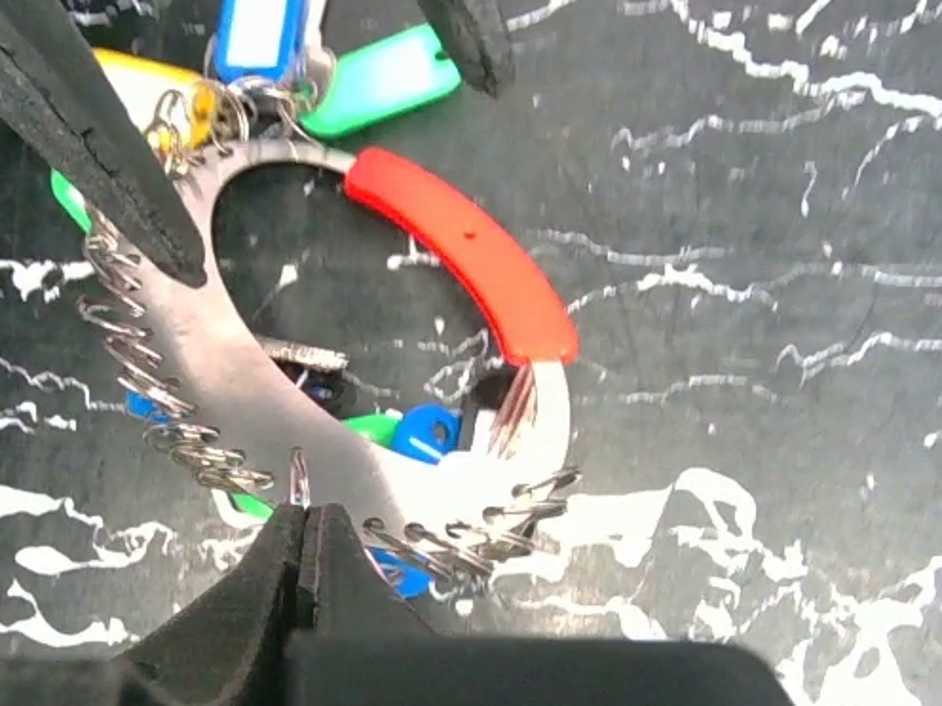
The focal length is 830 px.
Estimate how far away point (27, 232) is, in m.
0.232
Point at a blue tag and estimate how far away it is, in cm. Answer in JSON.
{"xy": [263, 8], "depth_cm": 22.7}
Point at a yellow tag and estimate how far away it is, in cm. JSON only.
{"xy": [145, 78], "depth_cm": 22.3}
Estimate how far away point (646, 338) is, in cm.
20.9
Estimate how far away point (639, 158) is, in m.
0.217
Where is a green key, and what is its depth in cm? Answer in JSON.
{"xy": [397, 73], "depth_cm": 22.1}
